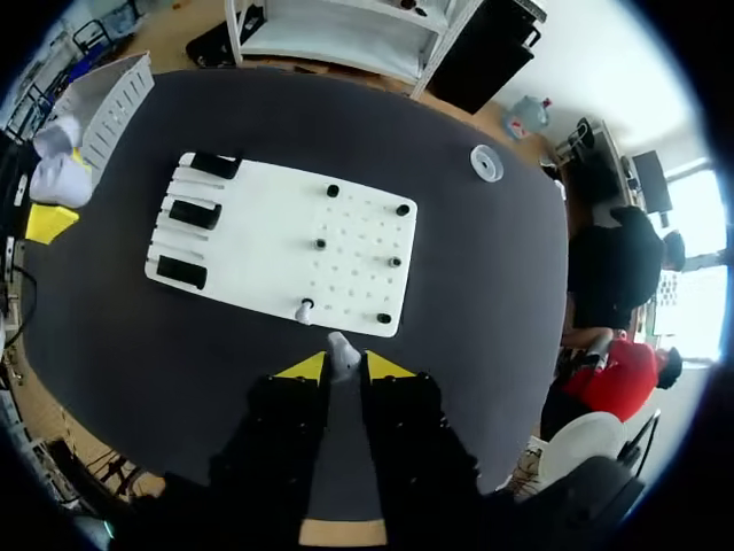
Input: Estimate, in the real 3D scene, the distance from the point at [265, 129] to the point at [361, 312]. I need it in m.
Output: 0.250
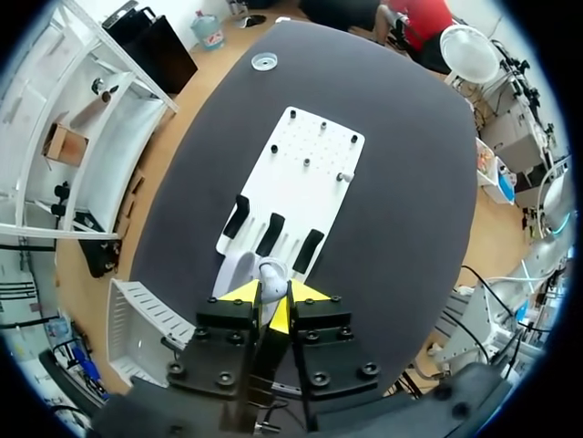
Input: Estimate, in the real 3D scene, the distance from the point at [414, 191] to the point at [308, 235]. I need it in m.
Output: 0.225
